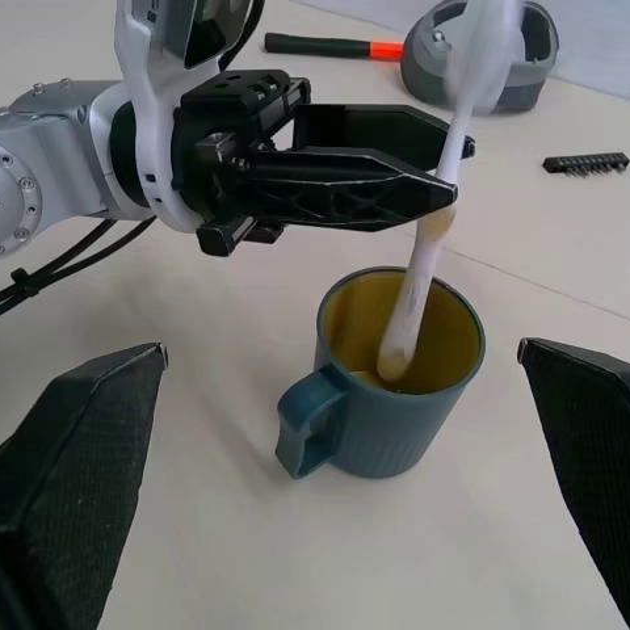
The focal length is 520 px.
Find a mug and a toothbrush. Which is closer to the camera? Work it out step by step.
Mug: at (361, 423), depth ≈ 23.9 cm
Toothbrush: at (469, 88), depth ≈ 17.8 cm
Compare the depths: 17.8 < 23.9
Closer to the camera: toothbrush
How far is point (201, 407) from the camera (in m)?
0.307
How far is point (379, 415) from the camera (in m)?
0.232
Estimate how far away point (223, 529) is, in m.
0.263
